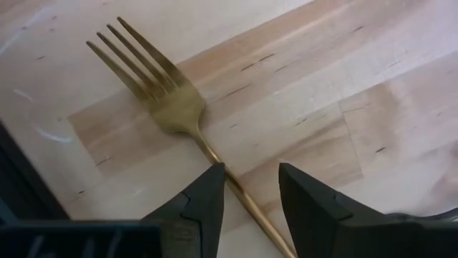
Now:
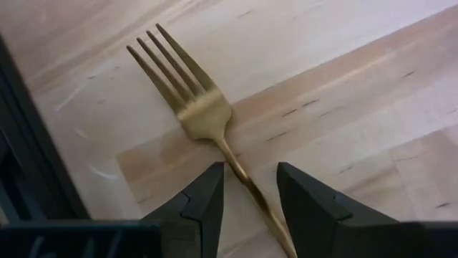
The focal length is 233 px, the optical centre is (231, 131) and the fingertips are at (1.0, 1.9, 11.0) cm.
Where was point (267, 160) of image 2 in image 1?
[225, 116]
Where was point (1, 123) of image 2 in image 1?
out of view
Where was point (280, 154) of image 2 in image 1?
[240, 108]
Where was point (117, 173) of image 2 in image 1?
[70, 136]
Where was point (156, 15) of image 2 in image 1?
out of view
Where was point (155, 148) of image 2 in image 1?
[110, 108]
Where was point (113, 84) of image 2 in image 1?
[52, 37]
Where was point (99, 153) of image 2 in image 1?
[47, 114]
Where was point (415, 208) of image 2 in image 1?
[358, 154]
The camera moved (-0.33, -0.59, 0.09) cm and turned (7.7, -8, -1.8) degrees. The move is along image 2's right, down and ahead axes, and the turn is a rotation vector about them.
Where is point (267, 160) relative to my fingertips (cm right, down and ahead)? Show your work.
Match in image 1: (225, 116)
Lens distortion: small
Without the rotation = (225, 116) rotated by (-7.7, 8, 1.8) degrees = (258, 148)
Shift in y = 148 - 160 = -12 px
Pixels from centre = 148 - 131 = 17 px
Depth = (focal length * move down - pixels from centre * move ahead) / shift = (233 * (-0.59) - 17 * 0.09) / (-12) = (-137.47 - 1.53) / (-12) = -139 / (-12) = 11.6 cm
Right of the camera = (x - centre x) * depth / focal length = (267 - 231) * 11.6 / 233 = 1.8 cm
Down from the camera = (y - centre y) * depth / focal length = (160 - 131) * 11.6 / 233 = 1.4 cm
From the fingertips = (right, down, depth) - fingertips = (1.8, 1.4, 11.6) - (1.0, 1.9, 11.0) = (0.8, -0.5, 0.6) cm
Between the fingers? maybe
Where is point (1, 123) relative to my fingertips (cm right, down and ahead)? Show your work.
Match in image 1: out of view, so can't triangulate
Depth by eye ~ 10.5 cm
Right of the camera = (x - centre x) * depth / focal length = (1 - 231) * 10.5 / 233 = -10.4 cm
Down from the camera = (y - centre y) * depth / focal length = (123 - 131) * 10.5 / 233 = -0.4 cm
From the fingertips = (right, down, depth) - fingertips = (-10.4, -0.4, 10.5) - (1.0, 1.9, 11.0) = (-11.4, -2.3, -0.5) cm
Between the fingers? no
